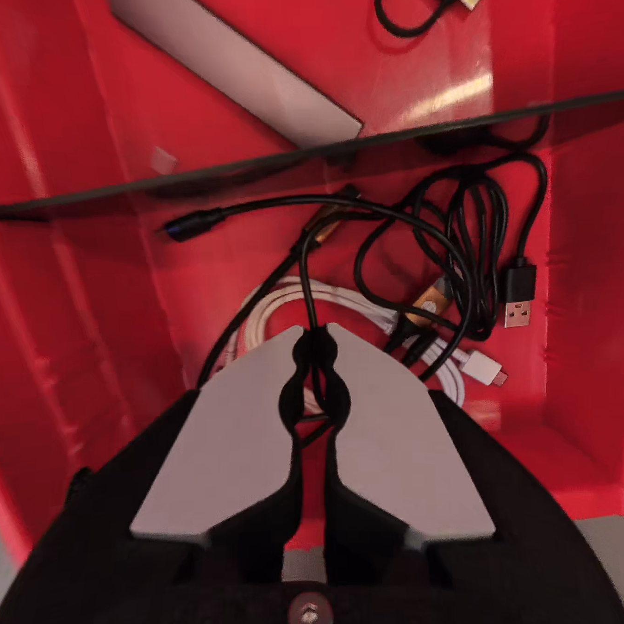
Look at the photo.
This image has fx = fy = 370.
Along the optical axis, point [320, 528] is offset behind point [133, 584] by 0.098 m.
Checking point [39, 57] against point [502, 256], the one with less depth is point [39, 57].
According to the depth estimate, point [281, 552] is 0.203 m from the camera.
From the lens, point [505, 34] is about 0.161 m away.
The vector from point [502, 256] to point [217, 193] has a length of 0.128 m.
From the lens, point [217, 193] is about 0.147 m away.
